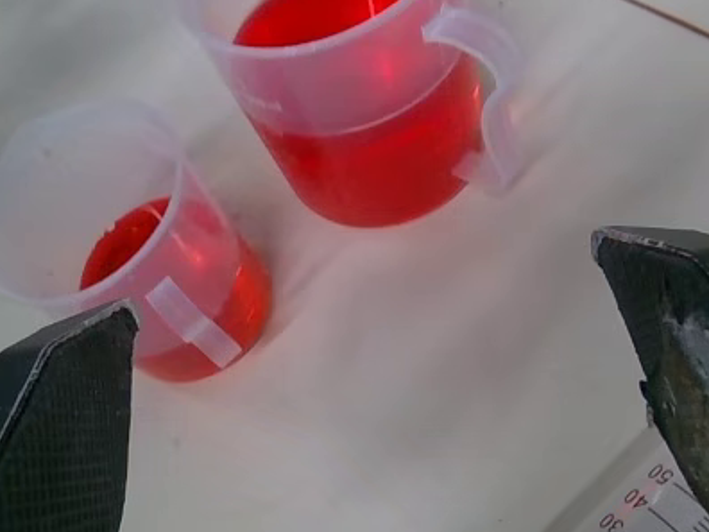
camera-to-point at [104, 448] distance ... 3.2 inches
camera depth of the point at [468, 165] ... 10.6 inches
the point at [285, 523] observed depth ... 8.9 inches
